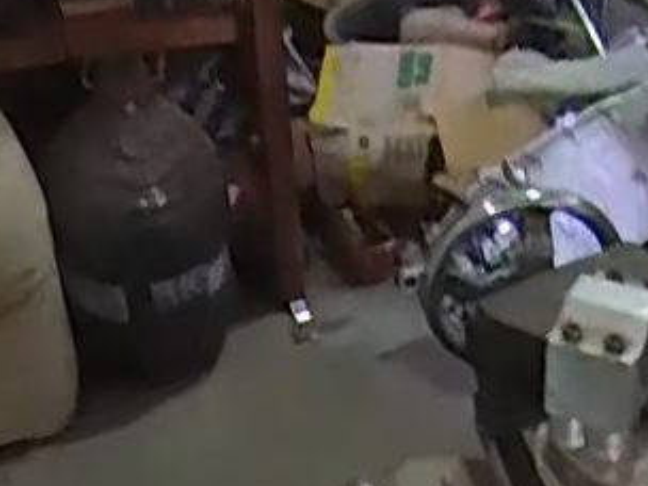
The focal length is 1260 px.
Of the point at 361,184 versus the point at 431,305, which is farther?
the point at 361,184

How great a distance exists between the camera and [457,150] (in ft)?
7.262

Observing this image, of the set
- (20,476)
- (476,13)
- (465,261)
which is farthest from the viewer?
(476,13)

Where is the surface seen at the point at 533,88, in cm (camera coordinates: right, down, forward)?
(40.3, -29.6, 240.1)

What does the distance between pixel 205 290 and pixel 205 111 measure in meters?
0.346

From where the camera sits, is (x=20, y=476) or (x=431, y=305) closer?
(x=431, y=305)

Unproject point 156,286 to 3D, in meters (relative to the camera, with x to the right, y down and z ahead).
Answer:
(-0.240, 0.063, 1.807)

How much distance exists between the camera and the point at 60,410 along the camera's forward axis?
71.30 inches

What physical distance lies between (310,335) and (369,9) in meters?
1.083

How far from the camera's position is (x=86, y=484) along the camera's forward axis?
1779 millimetres

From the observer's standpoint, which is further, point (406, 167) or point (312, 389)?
point (406, 167)

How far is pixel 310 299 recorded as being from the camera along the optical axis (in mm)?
2056

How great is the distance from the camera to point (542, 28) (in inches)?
101.44

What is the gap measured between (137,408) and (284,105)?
54.2cm

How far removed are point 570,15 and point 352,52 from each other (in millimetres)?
623

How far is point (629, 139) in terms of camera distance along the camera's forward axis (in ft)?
6.169

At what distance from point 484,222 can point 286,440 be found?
3.756 ft

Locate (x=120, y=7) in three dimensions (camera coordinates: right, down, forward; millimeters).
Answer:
(-306, -354, 1874)

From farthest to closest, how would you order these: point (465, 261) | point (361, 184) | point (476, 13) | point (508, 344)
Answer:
1. point (476, 13)
2. point (361, 184)
3. point (465, 261)
4. point (508, 344)

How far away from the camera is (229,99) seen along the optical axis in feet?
6.565

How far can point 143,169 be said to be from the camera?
1.754m

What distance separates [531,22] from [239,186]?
2.752 feet

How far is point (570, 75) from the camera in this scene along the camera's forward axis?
2.405 meters
